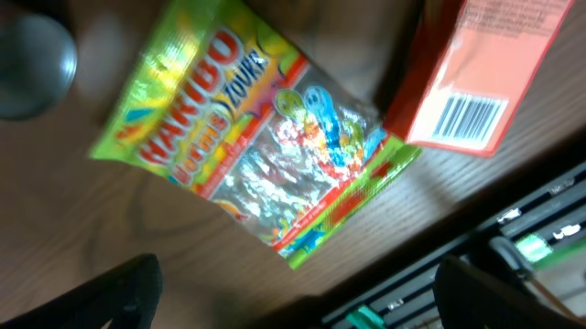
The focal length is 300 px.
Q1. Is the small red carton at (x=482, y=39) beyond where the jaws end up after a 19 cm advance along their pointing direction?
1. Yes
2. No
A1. 2. No

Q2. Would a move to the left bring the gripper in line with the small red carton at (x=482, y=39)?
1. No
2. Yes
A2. 1. No

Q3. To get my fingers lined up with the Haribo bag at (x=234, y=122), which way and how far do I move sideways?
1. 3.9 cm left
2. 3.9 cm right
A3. 1. 3.9 cm left

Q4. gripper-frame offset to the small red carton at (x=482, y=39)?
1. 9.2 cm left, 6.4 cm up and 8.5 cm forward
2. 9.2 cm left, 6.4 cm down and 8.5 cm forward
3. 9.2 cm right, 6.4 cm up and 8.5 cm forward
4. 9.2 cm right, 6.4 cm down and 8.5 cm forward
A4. 3. 9.2 cm right, 6.4 cm up and 8.5 cm forward

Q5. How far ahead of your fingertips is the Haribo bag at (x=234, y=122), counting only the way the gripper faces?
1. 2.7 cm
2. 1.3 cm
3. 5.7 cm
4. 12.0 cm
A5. 4. 12.0 cm

